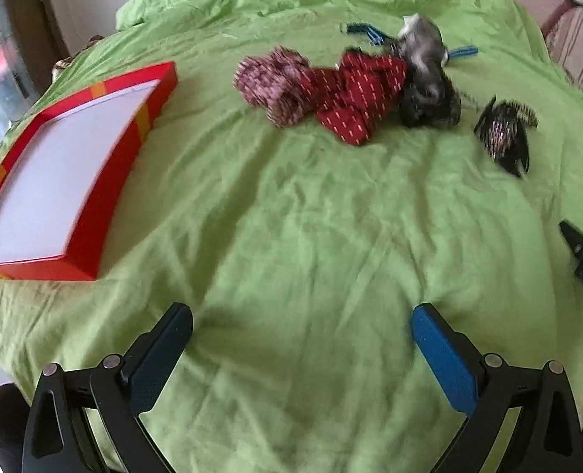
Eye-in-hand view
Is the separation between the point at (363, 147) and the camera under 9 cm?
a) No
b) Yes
a
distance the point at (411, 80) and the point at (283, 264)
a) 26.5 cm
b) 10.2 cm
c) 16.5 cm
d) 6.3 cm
c
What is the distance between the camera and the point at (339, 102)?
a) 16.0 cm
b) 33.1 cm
a
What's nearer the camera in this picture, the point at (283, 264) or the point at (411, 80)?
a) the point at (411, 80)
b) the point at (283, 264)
b
